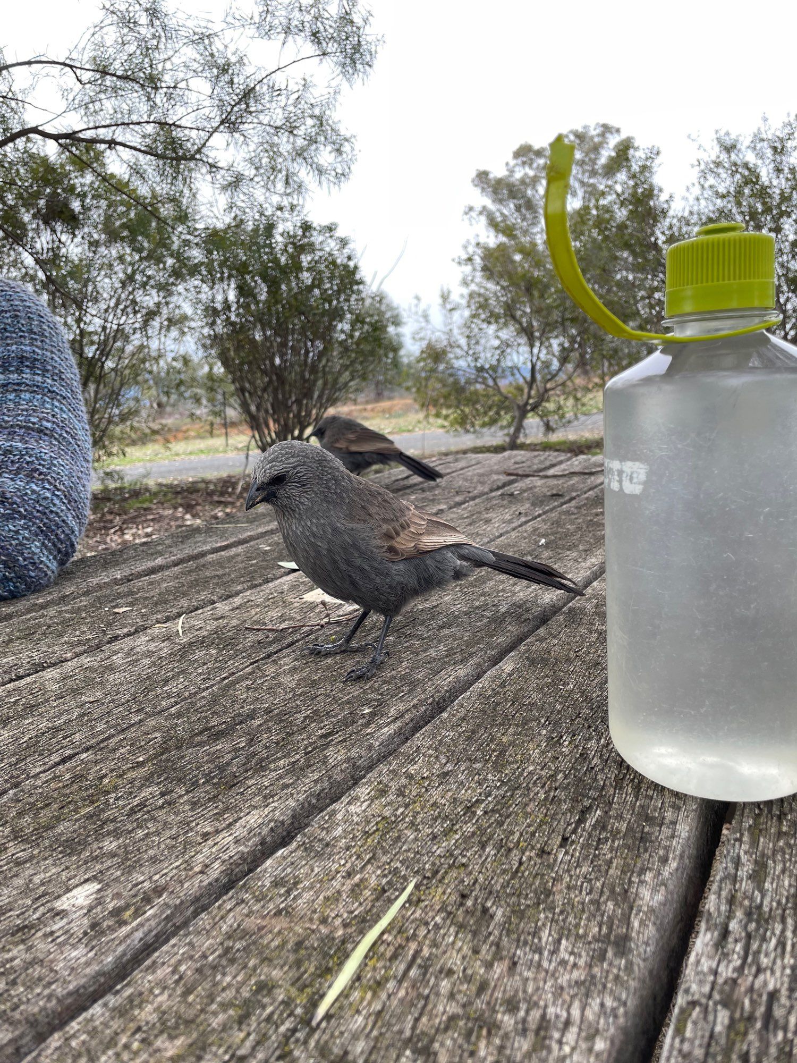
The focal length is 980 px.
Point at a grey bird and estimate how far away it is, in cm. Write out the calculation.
Position in the image: (370, 542)
Endpoints: (252, 484), (580, 593)
Span in the image = √((580 − 252)² + (593 − 484)²) = 346 px
Physical span ≈ 20.4 cm
Depth = focal length × physical span ÷ span in the image = 980 × 20.4 ÷ 346 = 57.8 cm
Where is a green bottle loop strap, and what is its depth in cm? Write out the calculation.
Position in the image: (571, 266)
Endpoints: (546, 180), (673, 342)
Span in the image = √((673 − 546)² + (342 − 180)²) = 206 px
Physical span ≈ 8.8 cm
Depth = focal length × physical span ÷ span in the image = 980 × 8.8 ÷ 206 = 41.9 cm
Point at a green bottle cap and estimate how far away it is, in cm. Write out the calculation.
Position in the image: (720, 271)
Endpoints: (665, 285), (773, 256)
Span in the image = √((773 − 665)² + (285 − 256)²) = 112 px
Physical span ≈ 4.9 cm
Depth = focal length × physical span ÷ span in the image = 980 × 4.9 ÷ 112 = 42.9 cm
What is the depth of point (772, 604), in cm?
44.1
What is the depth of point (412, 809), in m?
0.452
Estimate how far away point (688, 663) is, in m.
0.449
